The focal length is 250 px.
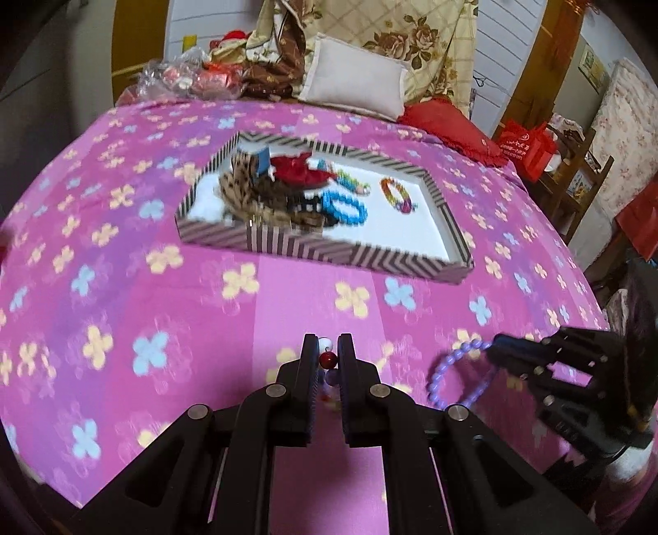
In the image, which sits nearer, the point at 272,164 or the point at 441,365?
the point at 441,365

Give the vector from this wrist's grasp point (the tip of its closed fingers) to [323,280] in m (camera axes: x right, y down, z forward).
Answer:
(-0.006, -0.031, 0.114)

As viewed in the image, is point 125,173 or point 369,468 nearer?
point 369,468

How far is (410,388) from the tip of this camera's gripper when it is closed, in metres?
0.11

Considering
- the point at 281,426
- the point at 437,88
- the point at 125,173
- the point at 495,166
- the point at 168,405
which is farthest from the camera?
the point at 437,88

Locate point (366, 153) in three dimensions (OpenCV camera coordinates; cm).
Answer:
(5.9, -19.9, 37.4)

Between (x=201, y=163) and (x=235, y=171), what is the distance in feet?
0.57

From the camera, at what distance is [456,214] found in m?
0.39

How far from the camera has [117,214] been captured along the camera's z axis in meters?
0.24

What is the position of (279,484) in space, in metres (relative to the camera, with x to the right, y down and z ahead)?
(-0.035, 0.144, 0.129)

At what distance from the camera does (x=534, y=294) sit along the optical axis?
1.031 feet

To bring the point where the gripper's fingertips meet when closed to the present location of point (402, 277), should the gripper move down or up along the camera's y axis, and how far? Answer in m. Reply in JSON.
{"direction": "up", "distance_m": 0.033}

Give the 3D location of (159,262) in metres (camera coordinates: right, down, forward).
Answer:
(-0.172, -0.014, 0.213)

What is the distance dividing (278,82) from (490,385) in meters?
0.96

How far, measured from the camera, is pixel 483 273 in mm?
310

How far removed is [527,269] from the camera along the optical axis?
0.35m

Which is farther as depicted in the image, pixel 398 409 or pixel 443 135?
pixel 443 135

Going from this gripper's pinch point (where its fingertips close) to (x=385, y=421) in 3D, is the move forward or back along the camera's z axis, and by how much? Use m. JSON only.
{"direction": "back", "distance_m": 0.066}

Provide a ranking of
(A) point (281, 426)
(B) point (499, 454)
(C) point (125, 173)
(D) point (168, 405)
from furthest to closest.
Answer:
(C) point (125, 173) > (D) point (168, 405) > (A) point (281, 426) > (B) point (499, 454)

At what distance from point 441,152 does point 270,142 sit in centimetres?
50.1

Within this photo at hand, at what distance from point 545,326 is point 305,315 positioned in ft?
1.17

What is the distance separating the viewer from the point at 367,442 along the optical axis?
63mm

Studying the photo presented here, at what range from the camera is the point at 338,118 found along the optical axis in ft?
1.80

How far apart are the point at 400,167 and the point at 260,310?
0.33 m

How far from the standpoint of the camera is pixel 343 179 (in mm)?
349

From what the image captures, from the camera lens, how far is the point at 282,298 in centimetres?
22.3

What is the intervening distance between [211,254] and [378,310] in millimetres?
175
